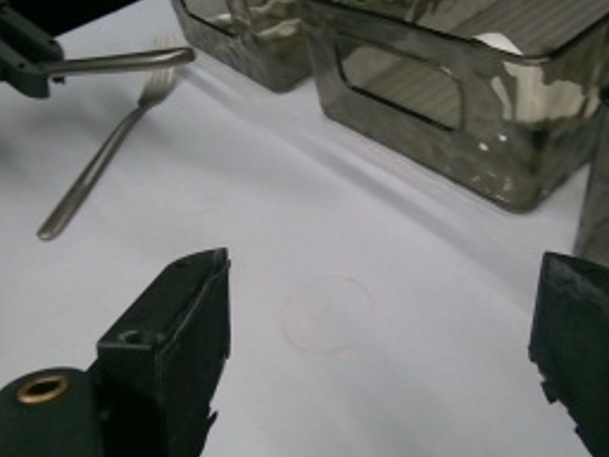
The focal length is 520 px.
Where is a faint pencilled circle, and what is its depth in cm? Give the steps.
Pixel: (329, 308)
Edges: (281, 315), (372, 315)
Apparent size = 372 - 281 = 91 px
Real size ≈ 3.9 cm
Distance from the camera = focal length * real size / apparent size = 520 * 3.9 / 91 = 22.3 cm
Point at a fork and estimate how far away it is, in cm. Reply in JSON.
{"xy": [160, 82], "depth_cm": 39.0}
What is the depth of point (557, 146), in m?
0.218
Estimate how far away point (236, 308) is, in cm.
23.1
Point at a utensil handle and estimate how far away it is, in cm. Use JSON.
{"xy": [70, 203], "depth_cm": 30.7}
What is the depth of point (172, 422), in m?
0.071
